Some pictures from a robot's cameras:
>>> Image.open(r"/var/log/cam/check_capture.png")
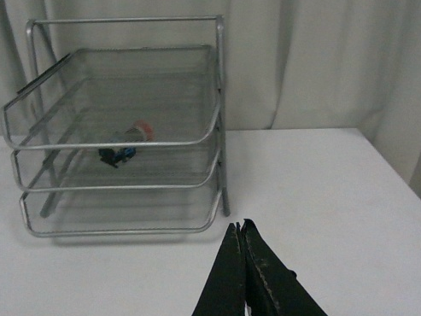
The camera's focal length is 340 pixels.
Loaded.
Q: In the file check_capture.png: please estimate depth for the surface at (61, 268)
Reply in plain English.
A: Its depth is about 435 millimetres.
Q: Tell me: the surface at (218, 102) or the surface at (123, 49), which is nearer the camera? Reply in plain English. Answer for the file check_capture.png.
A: The surface at (218, 102) sits closer.
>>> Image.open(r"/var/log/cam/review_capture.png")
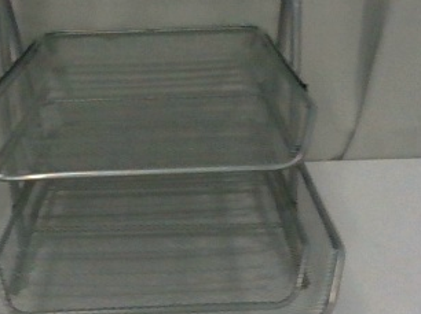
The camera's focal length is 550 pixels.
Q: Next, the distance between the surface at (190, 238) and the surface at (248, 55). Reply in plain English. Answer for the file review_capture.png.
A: It comes to 244 millimetres.
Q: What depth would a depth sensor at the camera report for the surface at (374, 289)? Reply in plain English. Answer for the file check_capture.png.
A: That's 415 millimetres.
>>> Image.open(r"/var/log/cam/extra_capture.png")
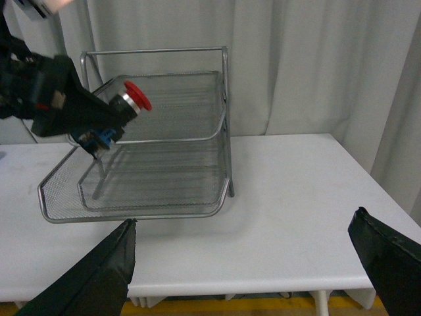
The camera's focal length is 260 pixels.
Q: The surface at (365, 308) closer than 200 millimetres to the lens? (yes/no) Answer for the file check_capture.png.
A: no
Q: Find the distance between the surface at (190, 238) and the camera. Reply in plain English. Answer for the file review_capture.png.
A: Looks like 574 millimetres.
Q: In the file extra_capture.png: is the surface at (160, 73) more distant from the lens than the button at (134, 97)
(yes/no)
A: yes
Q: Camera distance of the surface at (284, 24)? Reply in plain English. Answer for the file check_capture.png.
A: The surface at (284, 24) sits about 613 millimetres away.
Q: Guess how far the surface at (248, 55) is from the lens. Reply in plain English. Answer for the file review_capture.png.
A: About 684 millimetres from the camera.
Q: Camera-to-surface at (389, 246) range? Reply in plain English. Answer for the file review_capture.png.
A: Looks like 602 millimetres.
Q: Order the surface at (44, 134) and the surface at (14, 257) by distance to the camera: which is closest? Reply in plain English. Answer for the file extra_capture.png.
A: Should be the surface at (44, 134).
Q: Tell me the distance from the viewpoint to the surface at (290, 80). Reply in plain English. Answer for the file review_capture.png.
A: Depth: 485 millimetres.
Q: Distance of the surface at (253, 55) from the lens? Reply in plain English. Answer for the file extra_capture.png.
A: It's roughly 625 millimetres from the lens.
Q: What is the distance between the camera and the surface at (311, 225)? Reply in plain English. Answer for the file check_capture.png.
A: 505 millimetres from the camera.
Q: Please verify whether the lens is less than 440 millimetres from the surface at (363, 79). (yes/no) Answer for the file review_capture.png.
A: no
